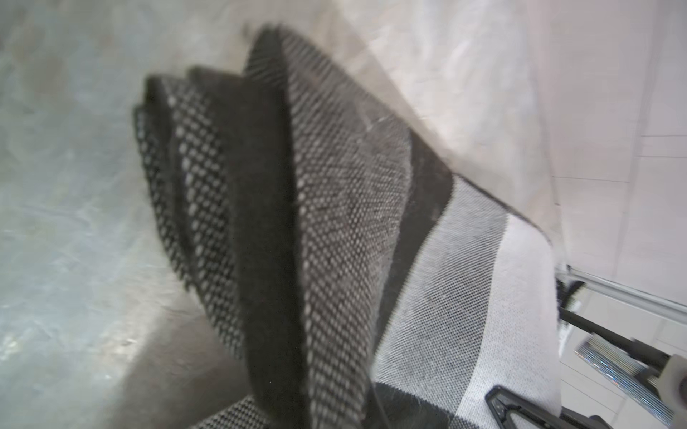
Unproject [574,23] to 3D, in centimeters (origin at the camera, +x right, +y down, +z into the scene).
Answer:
(21.5, -16.6, 21.8)

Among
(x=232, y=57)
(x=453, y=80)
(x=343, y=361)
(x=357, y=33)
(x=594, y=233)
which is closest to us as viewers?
(x=343, y=361)

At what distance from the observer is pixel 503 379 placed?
20.4 centimetres

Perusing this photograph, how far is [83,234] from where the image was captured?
86 millimetres

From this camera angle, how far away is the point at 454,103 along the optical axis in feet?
0.578

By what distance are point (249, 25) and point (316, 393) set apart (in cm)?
12.2

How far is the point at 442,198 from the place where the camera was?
172 mm

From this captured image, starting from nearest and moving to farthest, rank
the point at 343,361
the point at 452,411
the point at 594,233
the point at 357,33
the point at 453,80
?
the point at 343,361 → the point at 357,33 → the point at 453,80 → the point at 452,411 → the point at 594,233

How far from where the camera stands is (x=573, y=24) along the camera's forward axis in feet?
0.716

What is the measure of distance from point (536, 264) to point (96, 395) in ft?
1.085

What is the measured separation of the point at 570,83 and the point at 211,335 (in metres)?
0.395

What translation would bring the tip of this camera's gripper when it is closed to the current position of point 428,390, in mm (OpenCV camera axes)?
(66, 66, 79)

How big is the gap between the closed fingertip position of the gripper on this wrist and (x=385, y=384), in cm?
8.2

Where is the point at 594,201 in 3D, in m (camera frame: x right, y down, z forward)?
(0.414, -0.027, 0.386)

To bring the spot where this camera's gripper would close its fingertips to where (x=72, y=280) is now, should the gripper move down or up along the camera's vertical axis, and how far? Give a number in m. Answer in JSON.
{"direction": "up", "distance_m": 0.030}

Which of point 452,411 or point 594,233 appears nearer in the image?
point 452,411

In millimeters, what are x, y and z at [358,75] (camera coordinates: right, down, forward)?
(11, -70, 125)

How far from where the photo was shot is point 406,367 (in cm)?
16.6

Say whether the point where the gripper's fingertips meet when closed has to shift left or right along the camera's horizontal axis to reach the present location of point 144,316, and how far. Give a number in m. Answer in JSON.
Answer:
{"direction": "left", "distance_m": 0.085}

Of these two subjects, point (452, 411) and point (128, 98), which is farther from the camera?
point (452, 411)

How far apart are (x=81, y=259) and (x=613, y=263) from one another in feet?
2.700

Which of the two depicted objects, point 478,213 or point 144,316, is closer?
point 144,316

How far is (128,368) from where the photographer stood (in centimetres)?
10.7

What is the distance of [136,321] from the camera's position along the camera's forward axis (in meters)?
0.103

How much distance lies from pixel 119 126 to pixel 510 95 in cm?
28.1

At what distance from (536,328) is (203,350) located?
27.4 centimetres

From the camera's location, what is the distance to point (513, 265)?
222 millimetres
